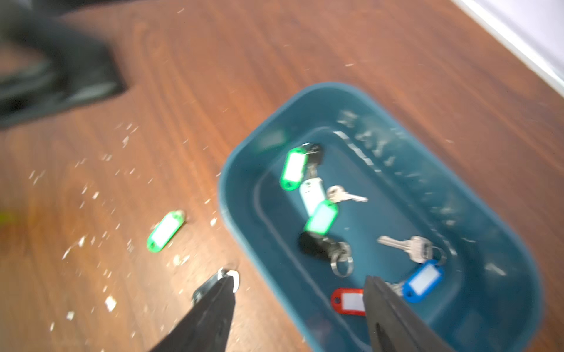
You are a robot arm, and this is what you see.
To approach the green key tag at (171, 223) from its side facing away from the gripper, should you come in from the left or right, in the camera's view?
[a] right [b] left

[b]

Measuring the gap starting at the orange-red tag at (347, 303) and ending at the gripper, which direction would the ruler point, from the camera's view, right or left?
[a] left [b] right

[a]

To guide a person at the camera from the bright green tagged key at (296, 158) to the green key tag at (171, 223), do I say go right or left?
[a] left [b] right

[a]

Would a line sliding down from the top of the photo reach the bright green tagged key at (296, 158) before the orange-red tag at (347, 303)?
[a] no [b] yes

[b]

From the wrist camera's view, if the gripper slides left, is it moving toward or away from the orange-red tag at (347, 303)?
[a] toward [b] away from

[b]

